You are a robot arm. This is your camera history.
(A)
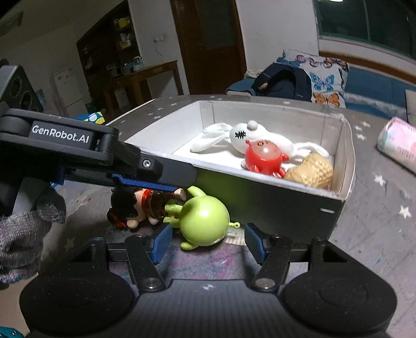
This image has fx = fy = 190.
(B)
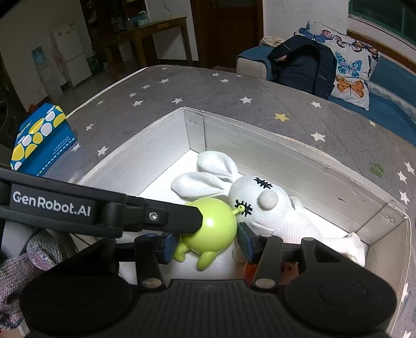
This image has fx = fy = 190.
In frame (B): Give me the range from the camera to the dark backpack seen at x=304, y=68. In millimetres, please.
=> Approximately 860 mm
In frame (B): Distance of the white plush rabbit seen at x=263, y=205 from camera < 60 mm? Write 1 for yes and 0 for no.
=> 0
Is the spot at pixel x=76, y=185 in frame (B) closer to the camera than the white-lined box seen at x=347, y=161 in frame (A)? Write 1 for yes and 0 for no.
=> 1
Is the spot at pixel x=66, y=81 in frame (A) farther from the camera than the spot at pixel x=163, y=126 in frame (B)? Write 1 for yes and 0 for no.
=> 1
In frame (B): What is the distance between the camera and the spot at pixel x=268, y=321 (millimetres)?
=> Approximately 39 mm
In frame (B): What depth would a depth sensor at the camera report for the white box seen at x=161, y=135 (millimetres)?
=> Approximately 219 mm
